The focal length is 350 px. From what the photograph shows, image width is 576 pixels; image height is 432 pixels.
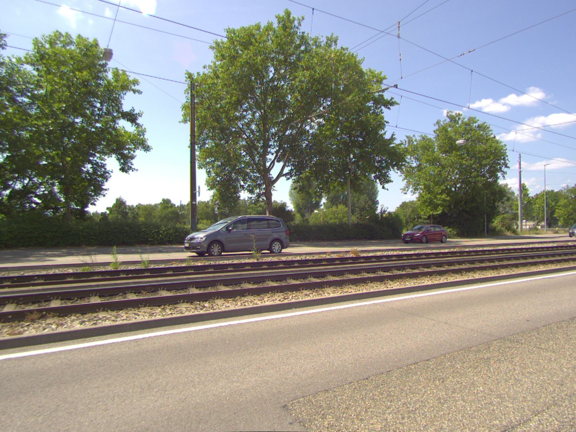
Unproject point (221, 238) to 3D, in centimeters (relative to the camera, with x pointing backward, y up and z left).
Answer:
(-1460, -91, 279)

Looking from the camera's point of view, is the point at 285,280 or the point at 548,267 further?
the point at 548,267

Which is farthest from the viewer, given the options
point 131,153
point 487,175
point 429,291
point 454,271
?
point 487,175

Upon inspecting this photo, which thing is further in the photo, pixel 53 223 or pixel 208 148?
pixel 208 148

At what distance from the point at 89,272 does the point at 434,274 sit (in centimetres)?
955

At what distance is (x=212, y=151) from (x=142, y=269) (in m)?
23.5

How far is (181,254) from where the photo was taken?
14.3 metres

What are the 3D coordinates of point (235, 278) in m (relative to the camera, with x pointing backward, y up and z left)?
(-8.66, -1.47, 1.29)

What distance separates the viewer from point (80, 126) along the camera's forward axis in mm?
23695

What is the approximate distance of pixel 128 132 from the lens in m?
24.4

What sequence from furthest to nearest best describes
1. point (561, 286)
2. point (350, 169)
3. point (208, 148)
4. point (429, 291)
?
1. point (350, 169)
2. point (208, 148)
3. point (561, 286)
4. point (429, 291)

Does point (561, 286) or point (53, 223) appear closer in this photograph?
point (561, 286)

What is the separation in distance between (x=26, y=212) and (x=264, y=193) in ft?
55.7

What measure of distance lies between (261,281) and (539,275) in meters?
7.54

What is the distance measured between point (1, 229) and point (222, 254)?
1424 centimetres

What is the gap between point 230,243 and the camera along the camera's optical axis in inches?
583

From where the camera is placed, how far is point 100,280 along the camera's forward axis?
25.6ft

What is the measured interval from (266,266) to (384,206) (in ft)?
96.3

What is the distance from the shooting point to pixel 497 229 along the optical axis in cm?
5096

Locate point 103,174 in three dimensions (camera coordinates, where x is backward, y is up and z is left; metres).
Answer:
(-23.44, 2.71, 12.51)

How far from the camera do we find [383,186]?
3754cm

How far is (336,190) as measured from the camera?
40.2 meters

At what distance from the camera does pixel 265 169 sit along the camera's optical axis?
28.3m
